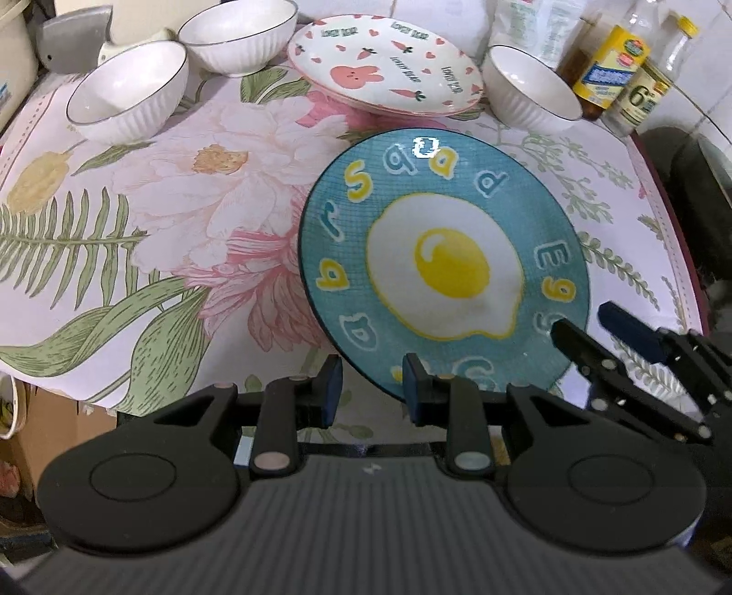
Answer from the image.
Q1. Not the pixel distance, the real one: how far is the blue egg plate near (444, 256) from the bench near (137, 206) (m)? No need to be exact. Reply in plain English.
A1. Straight line: 0.23 m.

Q2. Nearer to camera: the blue egg plate near (444, 256), or pixel (282, 462)? Reply in plain English.
A2. The closer one is pixel (282, 462).

Q3. farther from camera: the bench near (137, 206) than pixel (222, 494)?
A3. Yes

